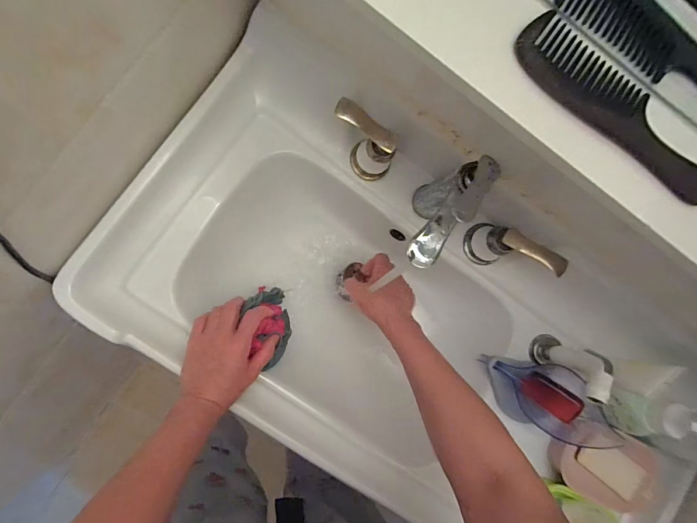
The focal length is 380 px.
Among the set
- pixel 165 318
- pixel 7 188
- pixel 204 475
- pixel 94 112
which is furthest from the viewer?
pixel 204 475

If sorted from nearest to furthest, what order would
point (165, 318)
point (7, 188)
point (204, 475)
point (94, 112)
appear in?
point (7, 188), point (94, 112), point (165, 318), point (204, 475)

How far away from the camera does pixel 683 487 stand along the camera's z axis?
0.582 meters

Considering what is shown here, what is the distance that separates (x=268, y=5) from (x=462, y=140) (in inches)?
11.73

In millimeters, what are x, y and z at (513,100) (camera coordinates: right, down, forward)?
(122, -120, 295)

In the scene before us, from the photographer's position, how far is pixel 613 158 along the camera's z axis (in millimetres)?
305

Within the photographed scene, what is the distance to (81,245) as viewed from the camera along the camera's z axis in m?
0.463

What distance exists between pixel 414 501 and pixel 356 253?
15.69 inches

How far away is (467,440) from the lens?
1.302 ft

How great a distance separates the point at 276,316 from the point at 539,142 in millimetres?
395

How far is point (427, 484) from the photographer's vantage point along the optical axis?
21.39 inches

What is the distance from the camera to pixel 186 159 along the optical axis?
52.2 centimetres

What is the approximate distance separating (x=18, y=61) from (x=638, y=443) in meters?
0.832

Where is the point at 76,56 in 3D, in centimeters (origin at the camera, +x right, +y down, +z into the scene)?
(-21.7, -16.3, 29.8)

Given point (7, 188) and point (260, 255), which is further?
point (260, 255)

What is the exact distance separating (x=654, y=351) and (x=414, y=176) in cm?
48.2

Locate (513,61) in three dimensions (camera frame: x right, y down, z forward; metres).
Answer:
(0.122, -0.148, 0.295)

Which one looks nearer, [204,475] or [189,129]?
[189,129]

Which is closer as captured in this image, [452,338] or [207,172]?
[207,172]

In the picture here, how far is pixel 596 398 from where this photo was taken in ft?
1.596

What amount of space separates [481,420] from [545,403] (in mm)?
205

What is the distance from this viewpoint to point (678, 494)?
584 mm

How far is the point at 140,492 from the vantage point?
312 millimetres
